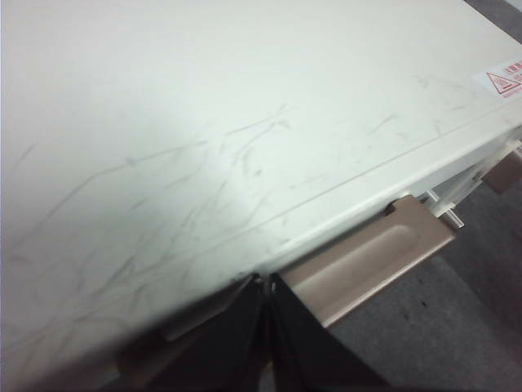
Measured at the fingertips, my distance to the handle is 4.2 cm.
